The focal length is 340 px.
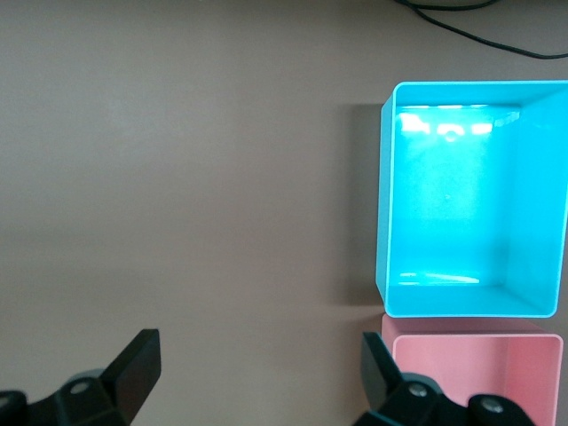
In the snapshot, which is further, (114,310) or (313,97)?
(114,310)

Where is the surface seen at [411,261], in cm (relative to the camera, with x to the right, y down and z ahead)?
(20.8, 7.8, 57.0)

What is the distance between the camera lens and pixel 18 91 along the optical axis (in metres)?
0.547

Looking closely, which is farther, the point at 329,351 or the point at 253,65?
the point at 329,351

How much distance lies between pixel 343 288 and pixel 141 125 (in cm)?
42.5

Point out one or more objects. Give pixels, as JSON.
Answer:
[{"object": "pink-red bin", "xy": [470, 342]}]

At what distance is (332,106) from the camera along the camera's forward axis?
539mm

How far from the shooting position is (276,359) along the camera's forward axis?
60.0 cm

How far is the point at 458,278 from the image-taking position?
0.571m

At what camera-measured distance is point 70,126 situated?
0.552m

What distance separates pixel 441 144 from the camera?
54.1 cm

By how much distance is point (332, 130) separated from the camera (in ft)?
1.785

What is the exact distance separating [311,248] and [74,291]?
418 millimetres

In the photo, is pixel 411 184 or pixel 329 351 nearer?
pixel 411 184

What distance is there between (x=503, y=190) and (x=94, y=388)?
24.01 inches

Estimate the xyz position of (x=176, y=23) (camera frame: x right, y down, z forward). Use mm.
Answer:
(-170, -295, 527)

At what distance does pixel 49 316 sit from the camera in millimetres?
599

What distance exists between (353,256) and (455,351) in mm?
245
